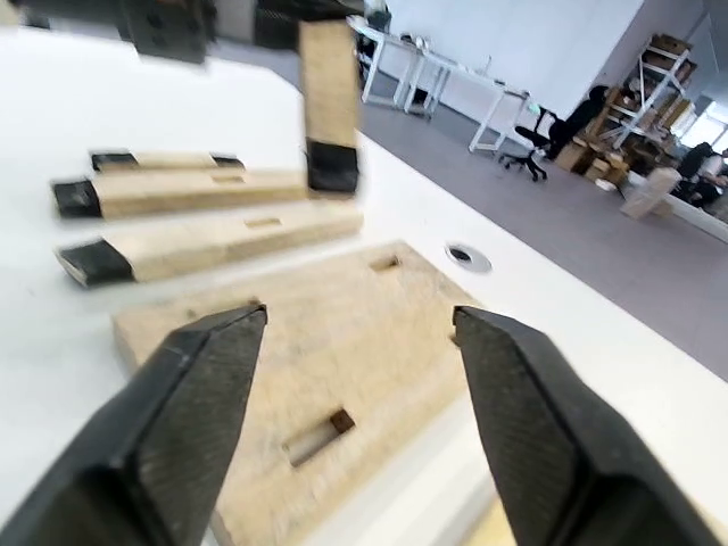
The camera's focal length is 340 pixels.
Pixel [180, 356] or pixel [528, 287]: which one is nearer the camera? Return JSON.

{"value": "pixel [180, 356]"}

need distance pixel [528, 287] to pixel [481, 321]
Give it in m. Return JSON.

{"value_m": 0.338}

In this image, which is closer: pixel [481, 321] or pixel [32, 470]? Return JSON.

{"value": "pixel [481, 321]"}

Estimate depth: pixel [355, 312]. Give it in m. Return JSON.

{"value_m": 0.231}

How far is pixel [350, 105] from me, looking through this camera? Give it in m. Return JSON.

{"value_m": 0.159}

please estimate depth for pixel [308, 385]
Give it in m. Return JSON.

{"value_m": 0.179}

